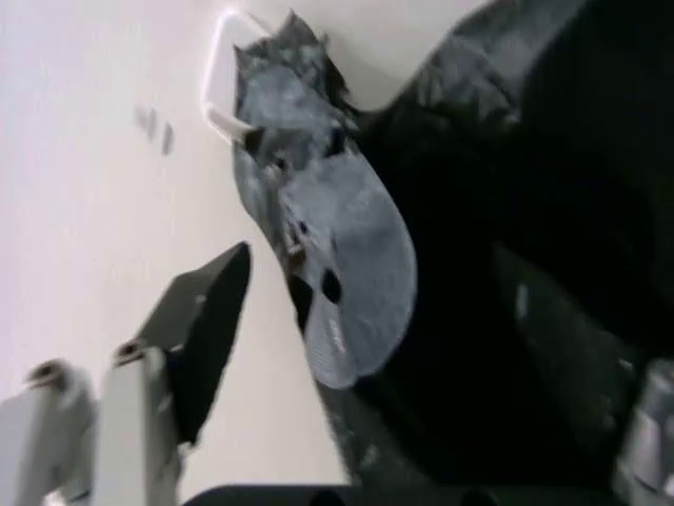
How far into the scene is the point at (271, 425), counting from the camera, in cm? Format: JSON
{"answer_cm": 26.0}
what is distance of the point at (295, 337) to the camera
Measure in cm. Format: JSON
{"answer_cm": 22.4}
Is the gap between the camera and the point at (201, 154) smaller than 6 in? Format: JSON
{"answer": false}
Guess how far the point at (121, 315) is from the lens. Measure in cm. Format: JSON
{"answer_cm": 28.9}
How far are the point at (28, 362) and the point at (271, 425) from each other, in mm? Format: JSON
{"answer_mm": 306}
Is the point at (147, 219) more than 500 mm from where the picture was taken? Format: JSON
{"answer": false}
